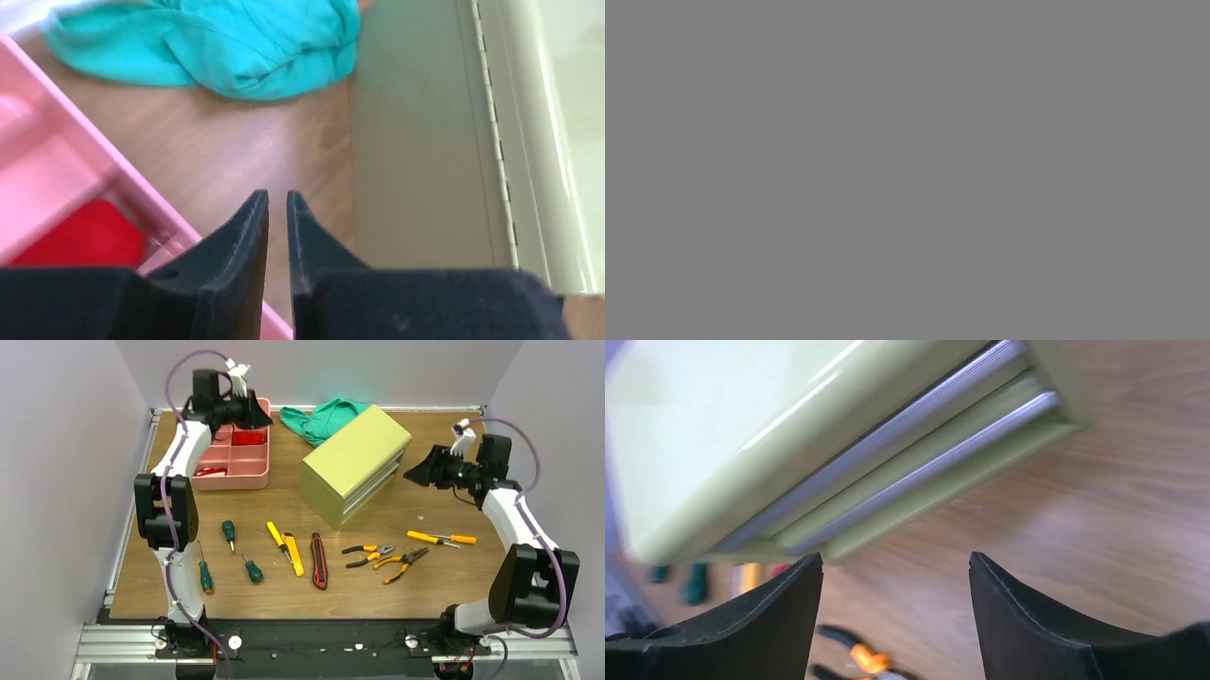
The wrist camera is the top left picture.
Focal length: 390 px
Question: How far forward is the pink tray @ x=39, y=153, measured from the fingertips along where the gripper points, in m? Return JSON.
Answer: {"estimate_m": 0.103}

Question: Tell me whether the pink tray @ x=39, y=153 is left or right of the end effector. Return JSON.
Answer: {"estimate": "left"}

